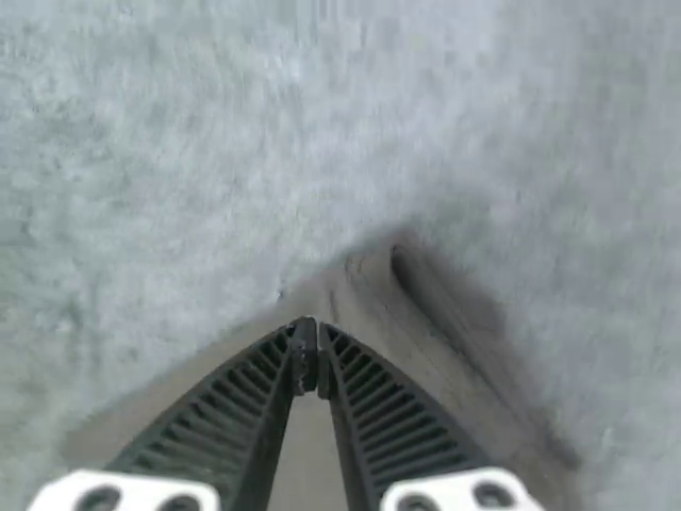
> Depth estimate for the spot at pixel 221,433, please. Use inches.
3.5 in
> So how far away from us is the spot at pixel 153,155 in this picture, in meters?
0.191 m
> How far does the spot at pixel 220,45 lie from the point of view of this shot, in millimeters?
187 mm
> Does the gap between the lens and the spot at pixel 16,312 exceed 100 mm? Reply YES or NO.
YES
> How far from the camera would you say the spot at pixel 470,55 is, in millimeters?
192 mm
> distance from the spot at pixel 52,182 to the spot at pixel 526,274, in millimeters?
196 mm
